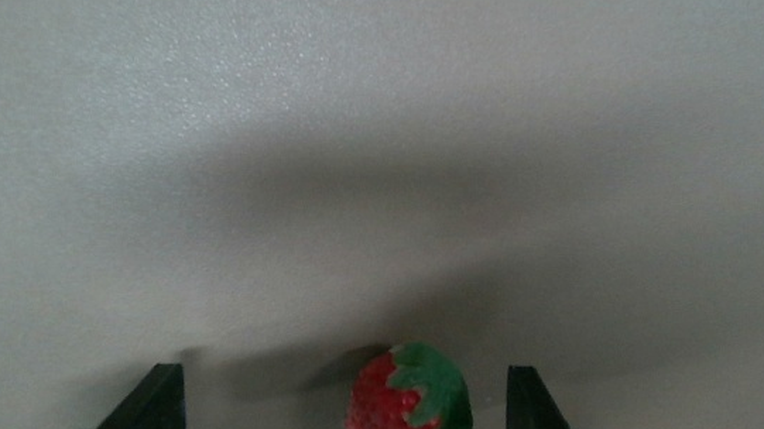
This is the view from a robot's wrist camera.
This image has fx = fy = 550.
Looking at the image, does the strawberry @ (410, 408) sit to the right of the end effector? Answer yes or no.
yes
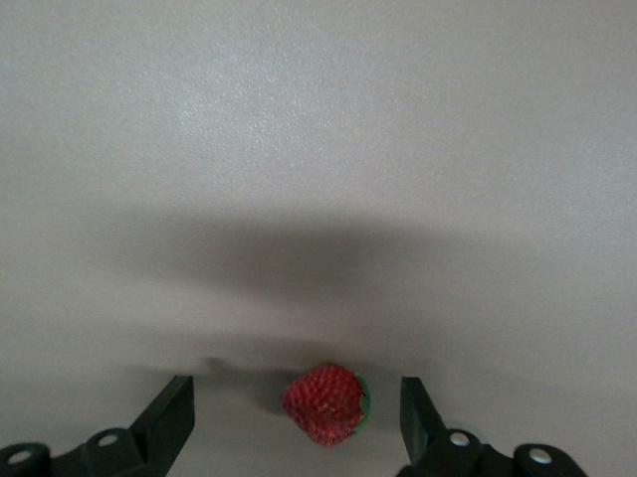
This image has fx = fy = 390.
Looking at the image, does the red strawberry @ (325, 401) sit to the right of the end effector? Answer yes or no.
yes
